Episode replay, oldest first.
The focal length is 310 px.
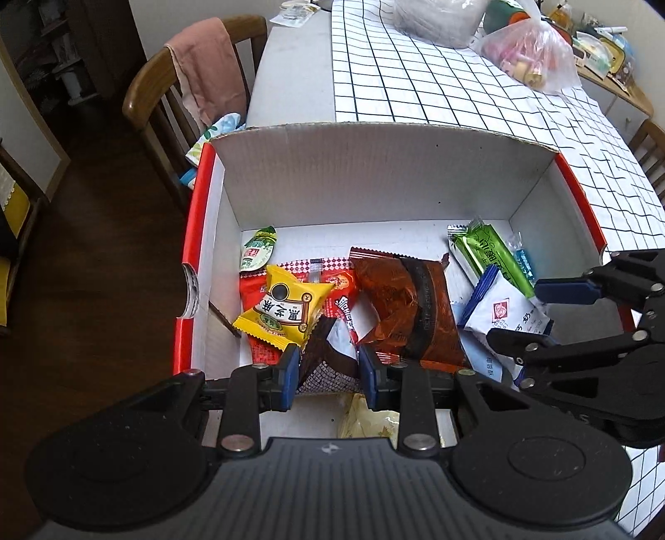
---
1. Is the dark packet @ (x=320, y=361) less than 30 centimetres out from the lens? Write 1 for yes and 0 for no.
1
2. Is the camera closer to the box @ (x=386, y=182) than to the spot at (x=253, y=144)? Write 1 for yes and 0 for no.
0
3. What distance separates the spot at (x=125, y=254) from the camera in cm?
105.6
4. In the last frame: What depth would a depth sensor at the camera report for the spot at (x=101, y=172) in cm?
127.2
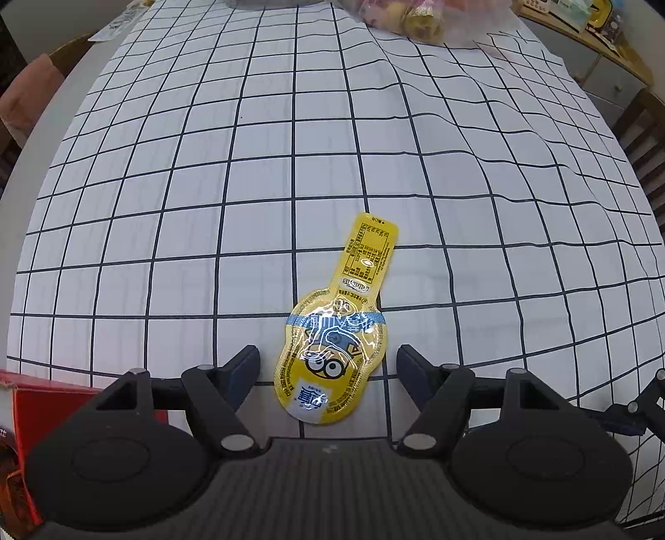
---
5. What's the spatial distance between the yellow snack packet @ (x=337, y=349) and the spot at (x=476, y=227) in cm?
12.2
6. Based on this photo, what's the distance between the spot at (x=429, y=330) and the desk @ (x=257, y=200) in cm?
13.2
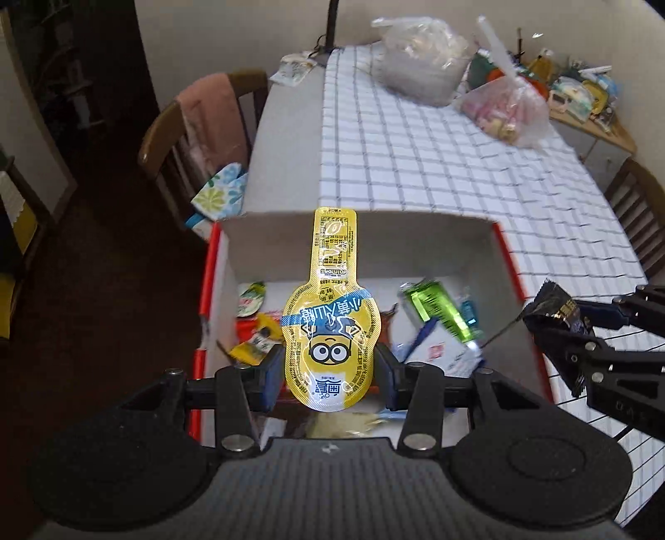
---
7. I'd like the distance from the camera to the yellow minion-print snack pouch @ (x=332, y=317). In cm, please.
15.4
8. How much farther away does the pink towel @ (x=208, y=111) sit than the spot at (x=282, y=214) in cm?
33.8
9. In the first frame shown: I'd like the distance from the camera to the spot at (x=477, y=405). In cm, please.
7.0
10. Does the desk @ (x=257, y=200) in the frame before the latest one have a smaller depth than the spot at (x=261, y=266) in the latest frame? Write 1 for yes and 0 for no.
1
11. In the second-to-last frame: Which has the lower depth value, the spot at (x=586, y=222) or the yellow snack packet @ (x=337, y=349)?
yellow snack packet @ (x=337, y=349)
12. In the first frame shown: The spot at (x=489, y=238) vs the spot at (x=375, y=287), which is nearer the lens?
spot at (x=375, y=287)
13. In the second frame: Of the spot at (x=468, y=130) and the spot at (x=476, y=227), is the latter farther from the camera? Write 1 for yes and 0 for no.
0
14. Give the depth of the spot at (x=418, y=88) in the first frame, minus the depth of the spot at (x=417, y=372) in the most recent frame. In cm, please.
28.9
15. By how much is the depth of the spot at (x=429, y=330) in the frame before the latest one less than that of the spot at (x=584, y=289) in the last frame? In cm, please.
20.1
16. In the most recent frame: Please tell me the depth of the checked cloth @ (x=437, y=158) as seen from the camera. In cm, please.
49.6
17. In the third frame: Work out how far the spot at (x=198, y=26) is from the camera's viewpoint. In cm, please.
67.2
